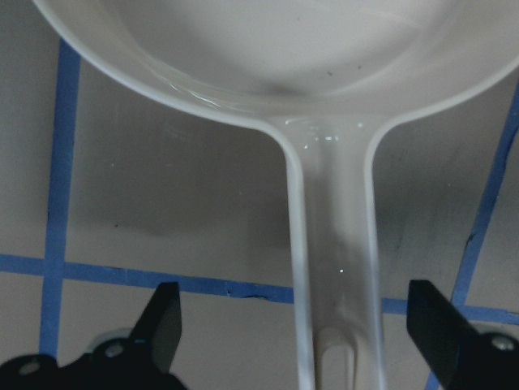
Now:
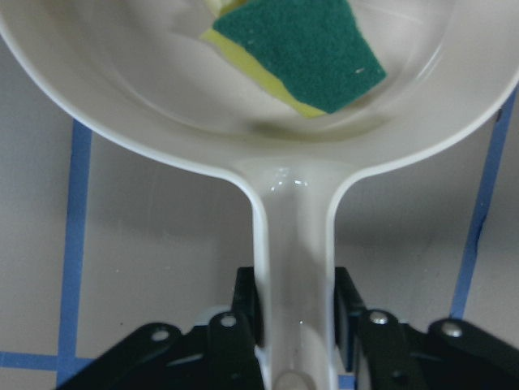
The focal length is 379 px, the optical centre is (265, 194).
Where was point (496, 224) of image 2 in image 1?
out of view
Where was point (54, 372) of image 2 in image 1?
[41, 277]
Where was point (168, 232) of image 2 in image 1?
[171, 124]
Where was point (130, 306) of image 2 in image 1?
[127, 207]
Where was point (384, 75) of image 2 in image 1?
moved
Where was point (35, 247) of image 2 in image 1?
[24, 130]
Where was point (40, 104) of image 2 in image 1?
out of view
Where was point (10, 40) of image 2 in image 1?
out of view
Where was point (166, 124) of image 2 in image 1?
out of view
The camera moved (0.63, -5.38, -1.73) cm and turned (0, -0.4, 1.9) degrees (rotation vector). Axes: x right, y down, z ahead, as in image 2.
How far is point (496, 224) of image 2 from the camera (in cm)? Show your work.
In image 1: out of view, so can't triangulate
Depth: about 23.5 cm
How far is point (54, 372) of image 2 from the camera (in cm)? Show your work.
In image 1: (41, 277)
Lens distortion: small
Corrected for the turn = (41, 277) rotated by (0, 0.4, -1.9) degrees = (47, 284)
Shift in y = 284 - 372 = -88 px
Pixels from centre = 284 - 194 = 90 px
Depth = (focal length * move down - pixels from centre * move ahead) / shift = (379 * (-5.38) - 90 * (-1.73)) / (-88) = (-2039.02 - (-155.7)) / (-88) = -1883.32 / (-88) = 21.4 cm
